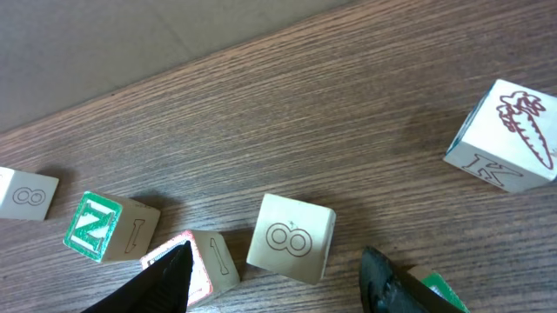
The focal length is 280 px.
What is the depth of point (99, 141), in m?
0.205
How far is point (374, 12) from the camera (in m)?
0.173
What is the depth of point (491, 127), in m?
0.108
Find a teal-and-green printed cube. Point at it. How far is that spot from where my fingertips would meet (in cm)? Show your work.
Where the fingertips would meet: at (275, 259), depth: about 9.5 cm
Teal-and-green printed cube: at (109, 234), depth: about 14.2 cm
Forward = object depth - fingertip depth = 14.2 - 9.5 = 4.7 cm
Right of the fingertips: about -8.5 cm
Down from the fingertips: about 0.5 cm
Distance = sqrt(forward^2 + right^2 + down^2) = sqrt(4.7^2 + (-8.5)^2 + 0.5^2) = 9.7 cm
